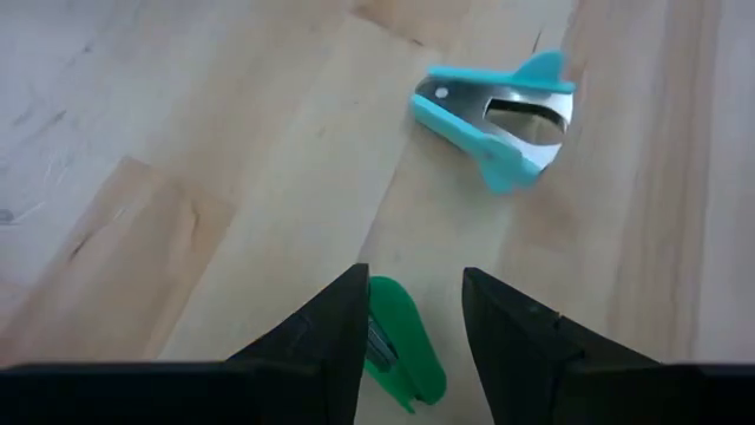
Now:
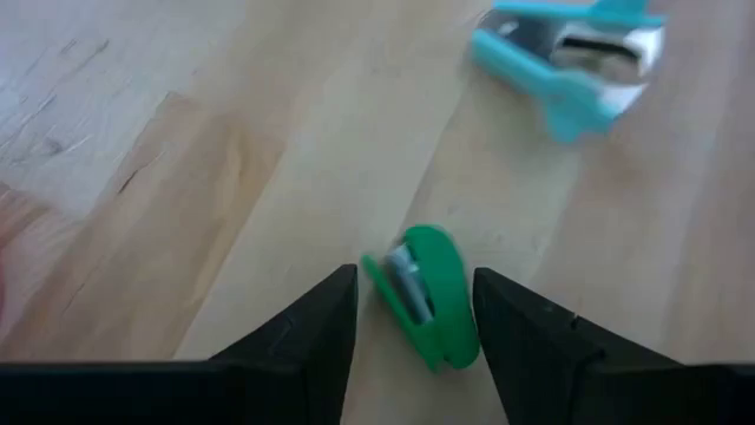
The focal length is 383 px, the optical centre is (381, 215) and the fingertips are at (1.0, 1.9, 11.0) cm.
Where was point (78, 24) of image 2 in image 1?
[36, 91]
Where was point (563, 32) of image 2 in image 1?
[491, 96]
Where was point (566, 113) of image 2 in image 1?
[498, 169]
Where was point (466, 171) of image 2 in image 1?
[410, 221]
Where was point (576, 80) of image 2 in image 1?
[503, 141]
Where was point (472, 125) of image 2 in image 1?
[414, 180]
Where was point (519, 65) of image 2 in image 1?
[453, 126]
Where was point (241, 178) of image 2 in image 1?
[193, 239]
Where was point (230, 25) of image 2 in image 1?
[183, 90]
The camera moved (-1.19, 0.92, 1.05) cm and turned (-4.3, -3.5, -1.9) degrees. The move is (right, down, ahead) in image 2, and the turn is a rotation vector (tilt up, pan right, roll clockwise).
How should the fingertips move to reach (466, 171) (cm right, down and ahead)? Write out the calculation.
Match in image 1: (410, 221)
Lens distortion: small
With the camera's turn undone = (410, 221) rotated by (4.3, 3.5, 1.9) degrees = (434, 194)
Disparity in x = 434 - 466 = -32 px
Pixels from centre = 434 - 381 = 53 px
Depth = (focal length * move right - pixels from centre * move ahead) / disparity = (383 * (-1.19) - 53 * 1.05) / (-32) = (-455.77 - 55.65) / (-32) = -511.42 / (-32) = 16.0 cm
Right of the camera = (x - centre x) * depth / focal length = (466 - 381) * 16.0 / 383 = 3.6 cm
Down from the camera = (y - centre y) * depth / focal length = (171 - 215) * 16.0 / 383 = -1.8 cm
From the fingertips = (right, down, depth) - fingertips = (3.6, -1.8, 16.0) - (1.0, 1.9, 11.0) = (2.6, -3.7, 5.0) cm
Between the fingers? no
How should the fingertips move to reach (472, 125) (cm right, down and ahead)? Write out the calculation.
Match in image 1: (414, 180)
Lens distortion: small
With the camera's turn undone = (414, 180) rotated by (4.3, 3.5, 1.9) degrees = (440, 152)
Disparity in x = 440 - 472 = -32 px
Pixels from centre = 440 - 381 = 59 px
Depth = (focal length * move right - pixels from centre * move ahead) / disparity = (383 * (-1.19) - 59 * 1.05) / (-32) = (-455.77 - 61.95) / (-32) = -517.72 / (-32) = 16.2 cm
Right of the camera = (x - centre x) * depth / focal length = (472 - 381) * 16.2 / 383 = 3.8 cm
Down from the camera = (y - centre y) * depth / focal length = (125 - 215) * 16.2 / 383 = -3.8 cm
From the fingertips = (right, down, depth) - fingertips = (3.8, -3.8, 16.2) - (1.0, 1.9, 11.0) = (2.8, -5.7, 5.2) cm
Between the fingers? no
